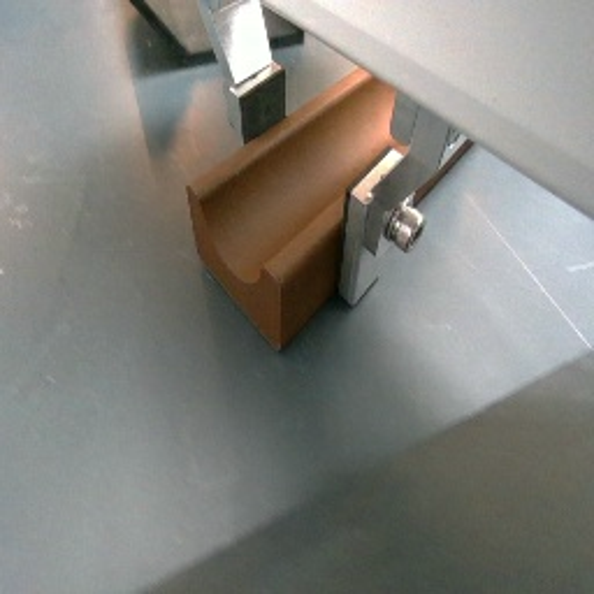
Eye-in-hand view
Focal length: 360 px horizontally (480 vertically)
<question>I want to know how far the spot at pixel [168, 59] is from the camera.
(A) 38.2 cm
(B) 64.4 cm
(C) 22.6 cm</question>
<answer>C</answer>
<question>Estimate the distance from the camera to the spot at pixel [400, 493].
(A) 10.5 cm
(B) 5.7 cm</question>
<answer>A</answer>
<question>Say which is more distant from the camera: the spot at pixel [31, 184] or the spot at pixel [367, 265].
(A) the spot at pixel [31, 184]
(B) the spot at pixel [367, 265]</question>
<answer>A</answer>
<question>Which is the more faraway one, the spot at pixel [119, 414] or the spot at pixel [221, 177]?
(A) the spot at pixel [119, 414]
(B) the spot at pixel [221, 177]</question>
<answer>B</answer>
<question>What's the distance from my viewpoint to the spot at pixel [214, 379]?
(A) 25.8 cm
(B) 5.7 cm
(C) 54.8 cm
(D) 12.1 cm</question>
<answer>D</answer>
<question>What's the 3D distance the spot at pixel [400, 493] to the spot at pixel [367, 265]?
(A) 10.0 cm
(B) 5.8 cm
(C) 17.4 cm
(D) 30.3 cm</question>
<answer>B</answer>
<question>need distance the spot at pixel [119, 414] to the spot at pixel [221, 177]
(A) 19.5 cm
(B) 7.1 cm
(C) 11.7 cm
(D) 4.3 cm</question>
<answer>B</answer>
